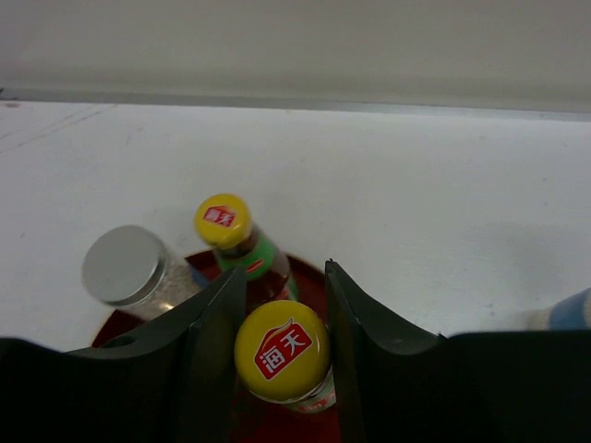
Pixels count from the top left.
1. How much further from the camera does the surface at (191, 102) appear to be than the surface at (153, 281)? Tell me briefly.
My estimate is 287 mm.
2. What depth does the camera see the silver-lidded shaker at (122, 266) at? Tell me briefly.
Looks like 251 mm.
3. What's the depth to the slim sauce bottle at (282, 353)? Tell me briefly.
107 mm from the camera.
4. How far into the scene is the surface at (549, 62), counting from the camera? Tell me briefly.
Estimated at 399 mm.
